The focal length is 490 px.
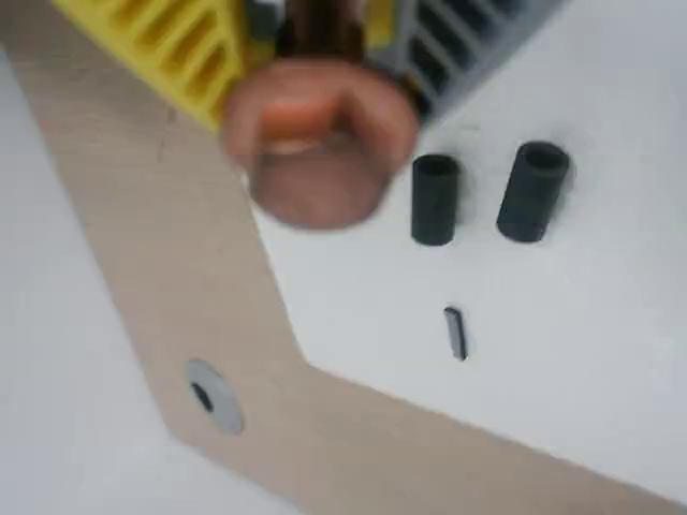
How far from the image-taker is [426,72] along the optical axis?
3.14 inches

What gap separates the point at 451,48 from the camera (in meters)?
0.074

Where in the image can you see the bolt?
(317,141)
